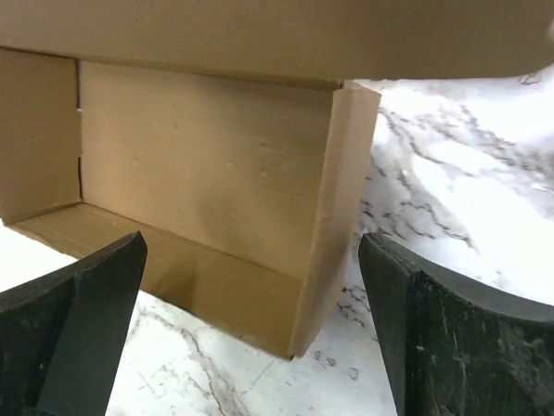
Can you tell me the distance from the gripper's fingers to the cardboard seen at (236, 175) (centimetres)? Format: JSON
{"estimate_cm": 4.1}
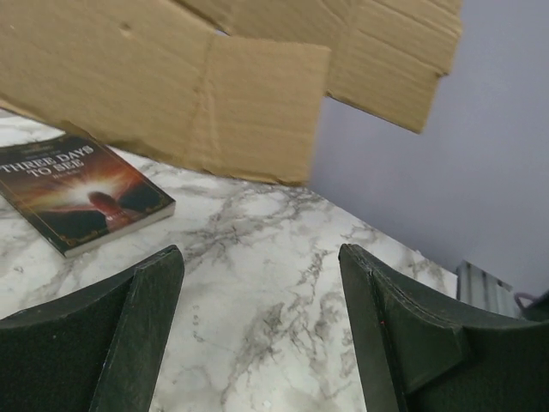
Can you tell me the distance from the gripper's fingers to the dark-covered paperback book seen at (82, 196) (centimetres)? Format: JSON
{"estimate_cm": 34.0}
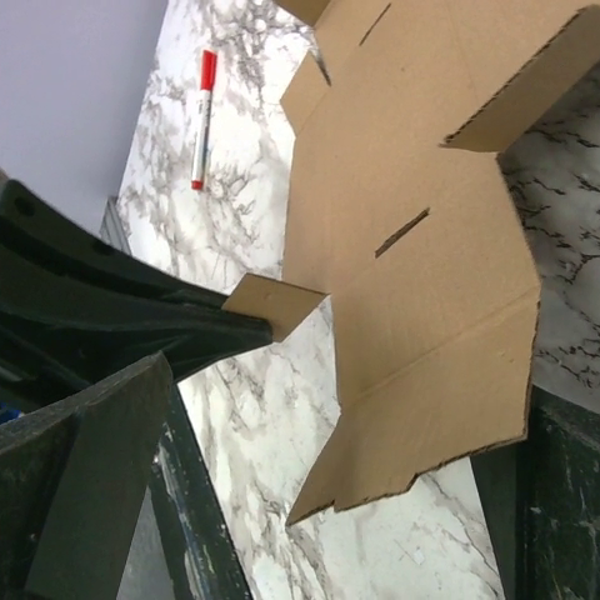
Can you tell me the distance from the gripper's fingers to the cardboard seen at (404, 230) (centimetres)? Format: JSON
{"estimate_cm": 6.7}
